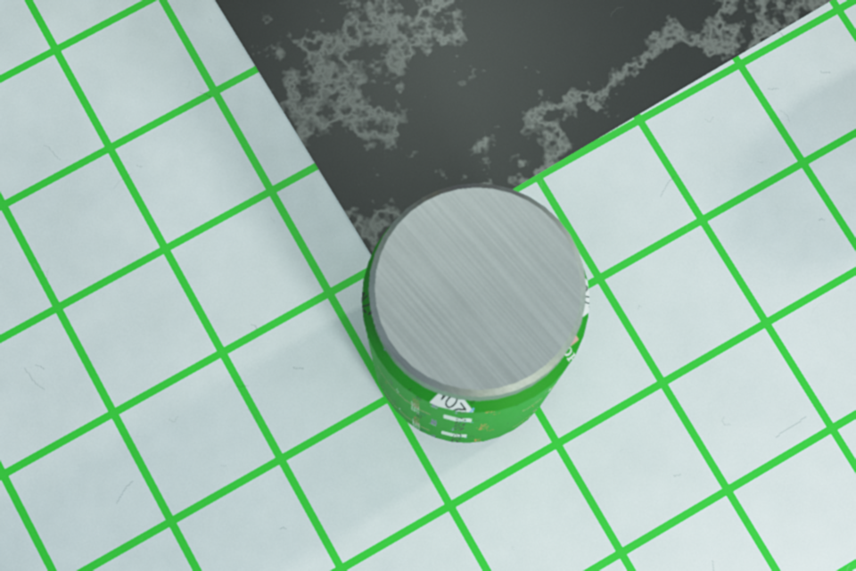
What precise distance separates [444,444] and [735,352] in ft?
0.41

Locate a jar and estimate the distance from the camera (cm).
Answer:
(473, 310), 46.7 cm

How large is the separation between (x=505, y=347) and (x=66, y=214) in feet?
0.78

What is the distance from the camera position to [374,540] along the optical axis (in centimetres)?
59.0

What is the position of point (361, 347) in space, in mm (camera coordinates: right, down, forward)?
(-27, 26, 605)

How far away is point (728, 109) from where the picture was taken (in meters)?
0.62

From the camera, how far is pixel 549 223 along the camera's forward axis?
0.47 metres

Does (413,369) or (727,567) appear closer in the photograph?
(413,369)

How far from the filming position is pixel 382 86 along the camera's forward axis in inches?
24.65

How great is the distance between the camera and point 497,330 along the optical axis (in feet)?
1.53

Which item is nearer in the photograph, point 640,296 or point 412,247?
point 412,247

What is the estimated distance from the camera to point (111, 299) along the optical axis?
60.8 cm

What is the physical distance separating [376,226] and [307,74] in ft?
0.24

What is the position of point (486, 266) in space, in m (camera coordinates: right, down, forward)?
(0.019, -0.006, 0.470)

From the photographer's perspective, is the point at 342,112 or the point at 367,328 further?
the point at 342,112

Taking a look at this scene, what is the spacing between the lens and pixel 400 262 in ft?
1.54

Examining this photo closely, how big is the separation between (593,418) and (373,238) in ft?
0.39

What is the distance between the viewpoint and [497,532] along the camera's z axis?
1.937 feet
